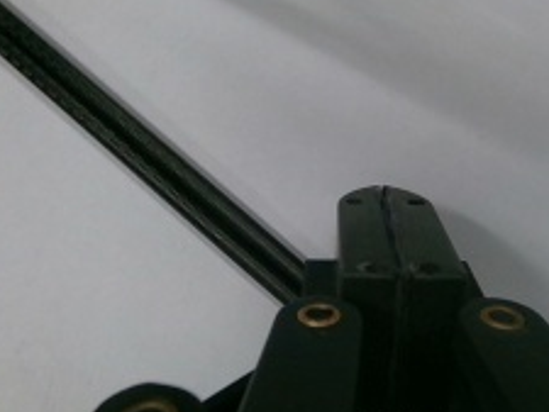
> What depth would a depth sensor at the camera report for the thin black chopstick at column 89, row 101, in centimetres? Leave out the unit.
14.3
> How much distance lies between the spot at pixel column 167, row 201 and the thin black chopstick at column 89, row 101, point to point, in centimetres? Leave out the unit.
4.0
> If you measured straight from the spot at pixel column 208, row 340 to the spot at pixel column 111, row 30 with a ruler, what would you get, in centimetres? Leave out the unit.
9.3
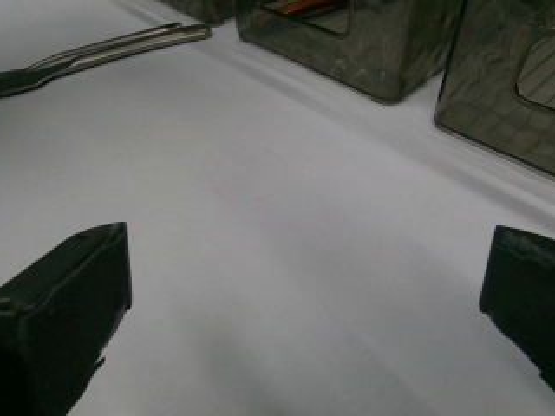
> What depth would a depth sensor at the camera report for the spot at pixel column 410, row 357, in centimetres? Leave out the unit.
12.5
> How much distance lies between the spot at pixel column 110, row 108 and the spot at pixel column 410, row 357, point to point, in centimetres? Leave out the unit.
22.9
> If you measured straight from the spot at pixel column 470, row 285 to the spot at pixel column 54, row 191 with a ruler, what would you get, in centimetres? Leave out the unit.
20.3
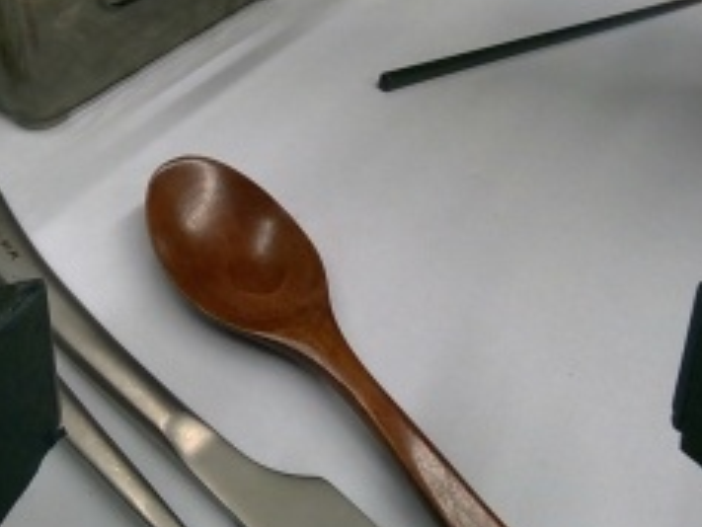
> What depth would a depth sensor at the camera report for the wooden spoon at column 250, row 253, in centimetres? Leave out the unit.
18.2
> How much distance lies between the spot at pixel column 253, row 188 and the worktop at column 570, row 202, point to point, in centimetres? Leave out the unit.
11.9
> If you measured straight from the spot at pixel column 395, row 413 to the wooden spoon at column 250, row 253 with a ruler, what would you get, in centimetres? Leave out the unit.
6.1
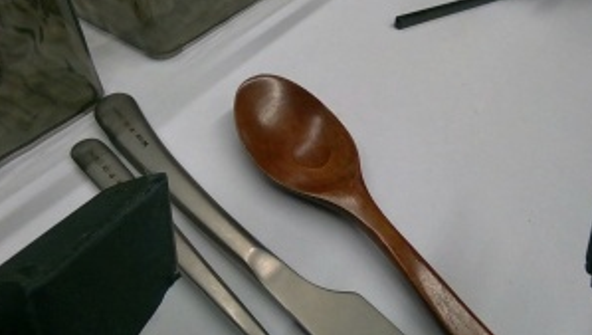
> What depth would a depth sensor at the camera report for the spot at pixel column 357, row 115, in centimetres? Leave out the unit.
20.5
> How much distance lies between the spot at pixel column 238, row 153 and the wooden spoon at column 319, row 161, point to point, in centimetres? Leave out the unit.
3.7
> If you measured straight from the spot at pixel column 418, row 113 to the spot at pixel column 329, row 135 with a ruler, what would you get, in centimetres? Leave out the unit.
5.5
